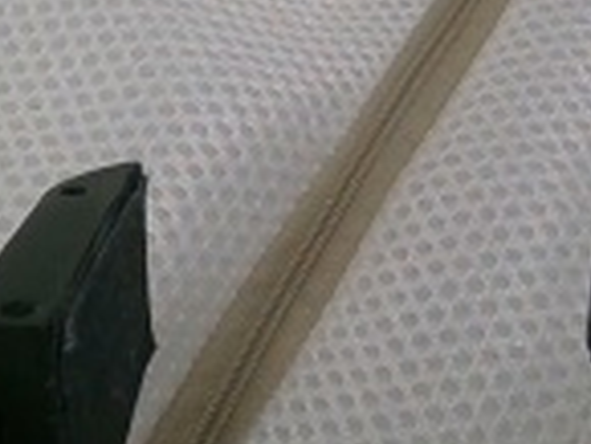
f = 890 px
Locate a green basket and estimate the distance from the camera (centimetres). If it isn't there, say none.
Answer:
none
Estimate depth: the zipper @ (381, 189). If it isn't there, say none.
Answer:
16.3cm.
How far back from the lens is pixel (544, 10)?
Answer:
17.9cm.
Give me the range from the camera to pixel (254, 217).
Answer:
15.9cm.
